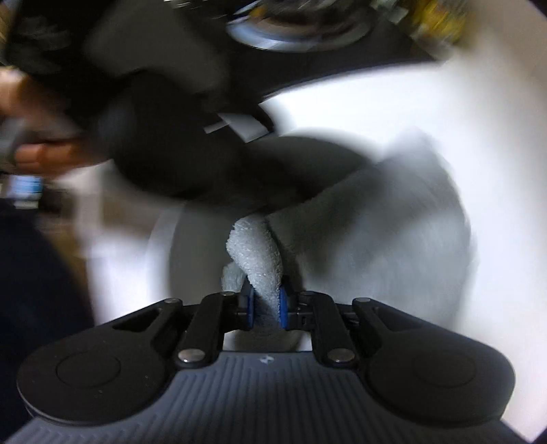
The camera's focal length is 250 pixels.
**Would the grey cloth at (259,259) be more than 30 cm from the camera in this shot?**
no

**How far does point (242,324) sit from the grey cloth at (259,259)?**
about 3.9 cm

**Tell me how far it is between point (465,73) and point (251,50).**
about 36.4 cm

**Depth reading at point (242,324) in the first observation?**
about 9.4 cm

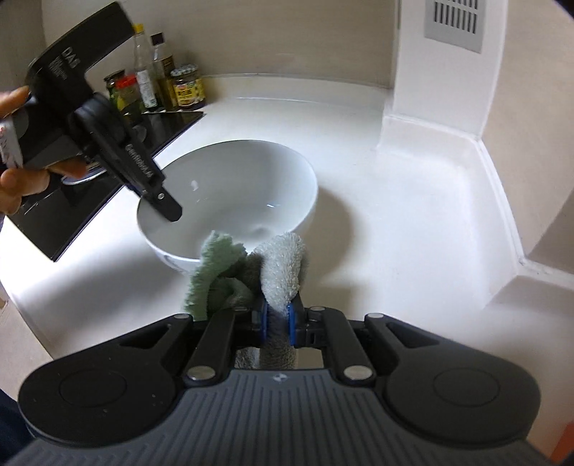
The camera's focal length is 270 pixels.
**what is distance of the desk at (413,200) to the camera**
about 33.2 cm

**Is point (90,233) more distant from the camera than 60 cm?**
no

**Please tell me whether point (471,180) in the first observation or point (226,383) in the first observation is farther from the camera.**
point (471,180) in the first observation

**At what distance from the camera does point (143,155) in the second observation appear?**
about 16.8 cm

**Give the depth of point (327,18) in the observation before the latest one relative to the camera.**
about 29.5 cm

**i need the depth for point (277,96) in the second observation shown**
about 51.6 cm

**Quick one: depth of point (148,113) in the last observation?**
about 57.7 cm

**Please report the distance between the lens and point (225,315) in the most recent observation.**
about 9.0 cm

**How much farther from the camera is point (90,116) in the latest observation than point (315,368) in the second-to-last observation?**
7.5 cm

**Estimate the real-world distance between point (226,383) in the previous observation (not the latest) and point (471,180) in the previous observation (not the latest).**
about 32.2 cm

